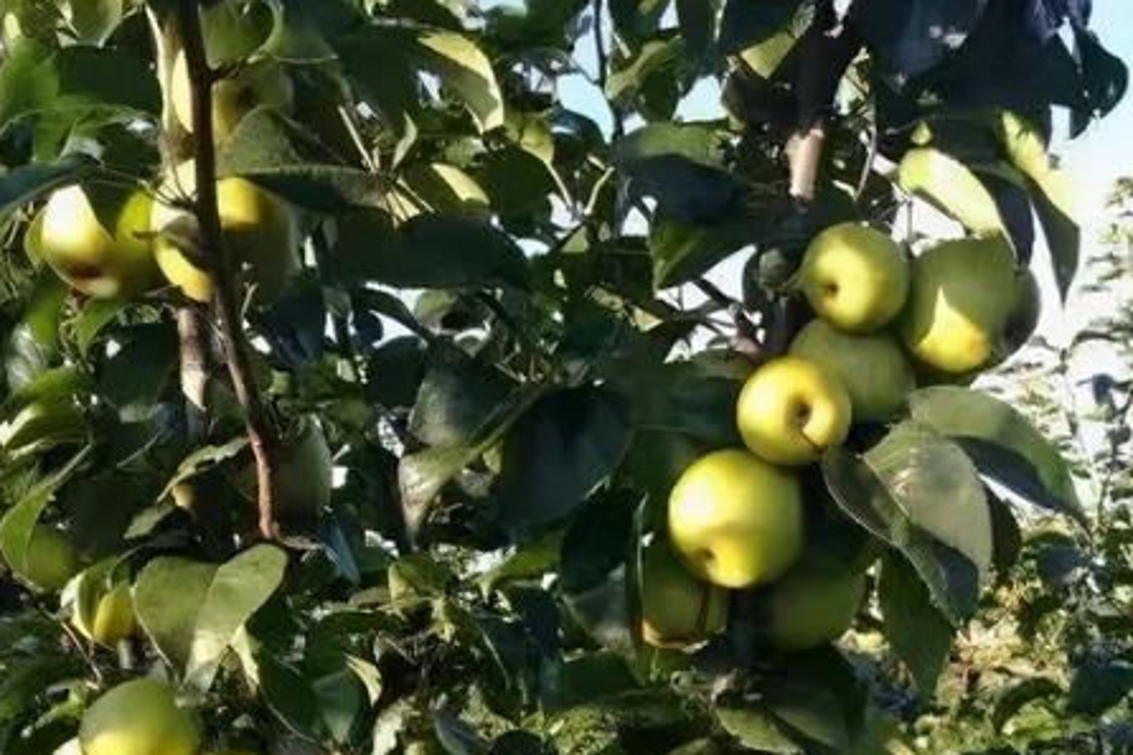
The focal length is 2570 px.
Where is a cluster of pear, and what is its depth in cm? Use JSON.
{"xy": [819, 415], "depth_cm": 148.4}
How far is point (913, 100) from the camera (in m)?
1.637
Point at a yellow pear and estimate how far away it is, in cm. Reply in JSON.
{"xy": [240, 235], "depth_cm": 148.0}
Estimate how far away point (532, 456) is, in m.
1.509
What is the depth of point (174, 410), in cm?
165.2
